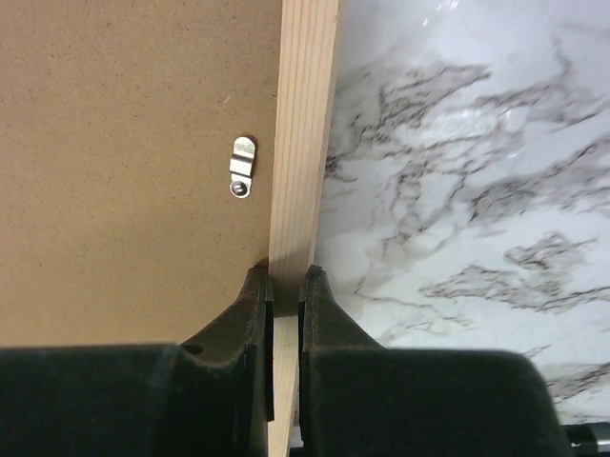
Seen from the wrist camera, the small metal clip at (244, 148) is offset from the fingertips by 0.019 m left.
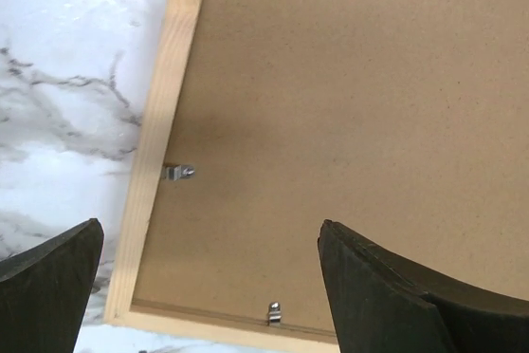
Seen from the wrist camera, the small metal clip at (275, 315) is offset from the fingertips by 0.040 m right.
